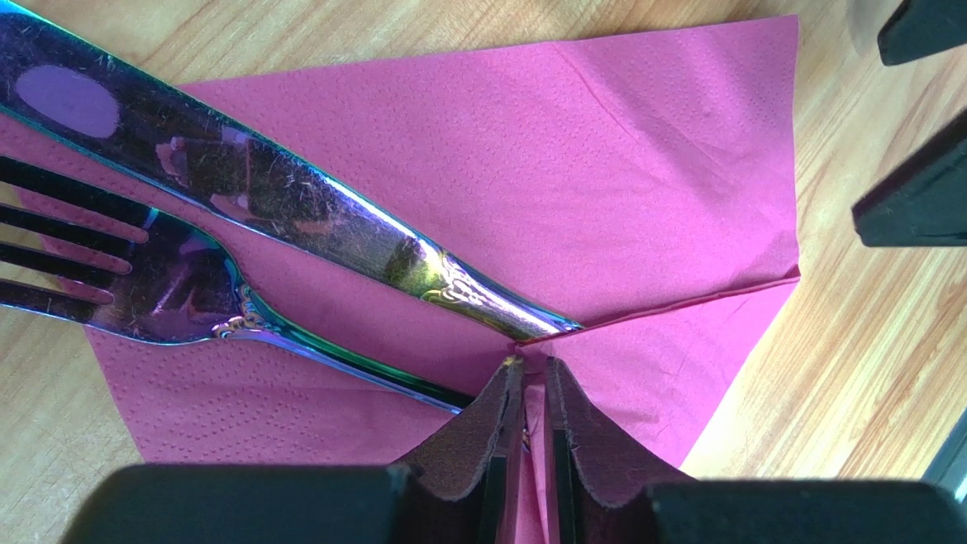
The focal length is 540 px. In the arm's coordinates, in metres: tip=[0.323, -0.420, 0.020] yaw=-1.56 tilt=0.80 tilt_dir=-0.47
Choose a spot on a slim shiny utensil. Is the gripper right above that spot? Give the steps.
Slim shiny utensil: pixel (78, 93)
Spot straight below the gripper: (526, 365)
Gap right in the image ≈ -0.093 m
Gap up in the image ≈ 0.064 m
Image right, in the arm's axes = (cos(yaw), sin(yaw)) = (cos(-1.56), sin(-1.56)) = (0.011, -1.000)
Image up, in the arm's axes = (-sin(yaw), cos(yaw)) = (1.000, 0.011)
Move = gap right × image right + gap up × image up = -0.093 × (0.011, -1.000) + 0.064 × (1.000, 0.011) = (0.063, 0.094) m
New position = tip + move = (0.323, -0.420) + (0.063, 0.094) = (0.386, -0.326) m
Length of the move = √(0.063² + 0.094²) = 0.113 m
Lined up (within 0.02 m)? 0.113 ≥ 0.02, so no
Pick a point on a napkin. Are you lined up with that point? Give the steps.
Napkin: pixel (582, 158)
Spot straight below the gripper: (526, 365)
Gap right in the image ≈ 0.015 m
Gap up in the image ≈ 0.058 m
Image right, in the arm's axes = (cos(yaw), sin(yaw)) = (cos(-1.56), sin(-1.56)) = (0.011, -1.000)
Image up, in the arm's axes = (-sin(yaw), cos(yaw)) = (1.000, 0.011)
Move = gap right × image right + gap up × image up = 0.015 × (0.011, -1.000) + 0.058 × (1.000, 0.011) = (0.058, -0.014) m
New position = tip + move = (0.323, -0.420) + (0.058, -0.014) = (0.381, -0.434) m
Length of the move = √(0.058² + (-0.014)²) = 0.060 m
Lined up (within 0.02 m)? 0.060 ≥ 0.02, so no
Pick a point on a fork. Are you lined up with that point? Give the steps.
Fork: pixel (178, 298)
Spot straight below the gripper: (526, 365)
Gap right in the image ≈ -0.082 m
Gap up in the image ≈ 0.026 m
Image right, in the arm's axes = (cos(yaw), sin(yaw)) = (cos(-1.56), sin(-1.56)) = (0.011, -1.000)
Image up, in the arm's axes = (-sin(yaw), cos(yaw)) = (1.000, 0.011)
Move = gap right × image right + gap up × image up = -0.082 × (0.011, -1.000) + 0.026 × (1.000, 0.011) = (0.025, 0.082) m
New position = tip + move = (0.323, -0.420) + (0.025, 0.082) = (0.348, -0.338) m
Length of the move = √(0.025² + 0.082²) = 0.086 m
Lined up (within 0.02 m)? 0.086 ≥ 0.02, so no
